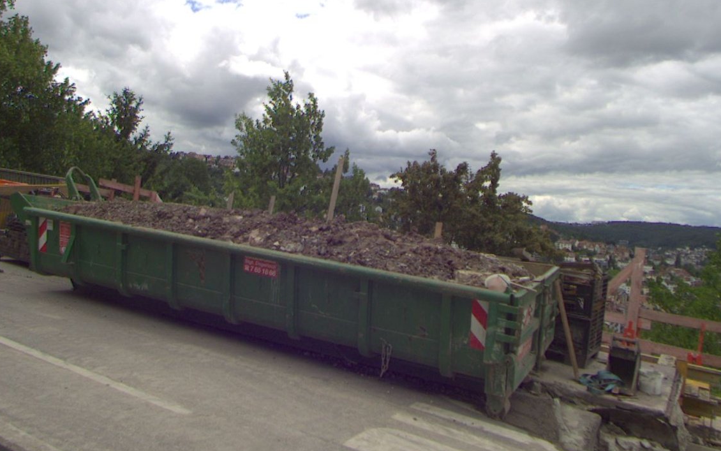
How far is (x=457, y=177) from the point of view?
16.8m

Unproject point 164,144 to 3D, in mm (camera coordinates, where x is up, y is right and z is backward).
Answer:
(4151, -10473, -32801)

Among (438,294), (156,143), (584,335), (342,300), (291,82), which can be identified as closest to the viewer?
(438,294)

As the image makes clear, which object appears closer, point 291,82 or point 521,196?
point 521,196

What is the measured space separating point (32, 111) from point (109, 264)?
57.7 ft

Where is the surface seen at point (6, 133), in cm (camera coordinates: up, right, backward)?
(355, -1425, -2417)

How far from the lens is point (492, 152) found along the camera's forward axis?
16.7m

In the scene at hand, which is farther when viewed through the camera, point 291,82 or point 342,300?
point 291,82

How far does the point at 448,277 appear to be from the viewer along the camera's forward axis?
18.8 ft

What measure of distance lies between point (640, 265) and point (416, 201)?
768 centimetres

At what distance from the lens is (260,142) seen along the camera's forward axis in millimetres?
19435

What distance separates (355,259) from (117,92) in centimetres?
3019

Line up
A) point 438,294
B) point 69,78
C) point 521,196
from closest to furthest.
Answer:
point 438,294 → point 521,196 → point 69,78

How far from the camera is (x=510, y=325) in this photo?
4.94m

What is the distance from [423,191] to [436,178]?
2459 millimetres

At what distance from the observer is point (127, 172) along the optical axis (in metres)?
29.2

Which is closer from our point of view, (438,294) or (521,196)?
(438,294)

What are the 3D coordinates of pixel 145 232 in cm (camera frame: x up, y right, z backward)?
(-8, -229, -657)

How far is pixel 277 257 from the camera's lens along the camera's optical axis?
19.2 ft

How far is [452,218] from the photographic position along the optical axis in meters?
17.4

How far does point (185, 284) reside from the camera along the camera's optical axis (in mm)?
6496

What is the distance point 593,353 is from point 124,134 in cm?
2992

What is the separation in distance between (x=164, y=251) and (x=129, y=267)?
1.77 ft
